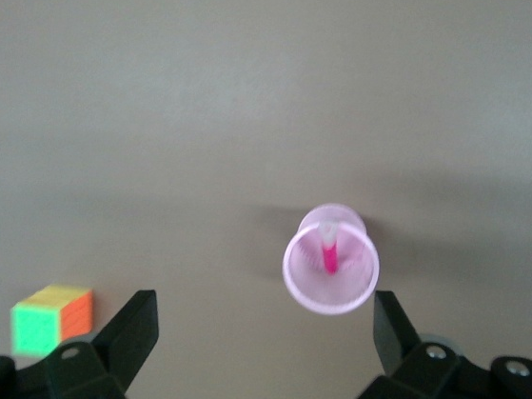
[INFO] measured fingertip distance to the pink cup: 27.5 cm
[INFO] measured fingertip distance to the pink marker: 22.7 cm
[INFO] measured fingertip distance to the coloured cube: 40.1 cm
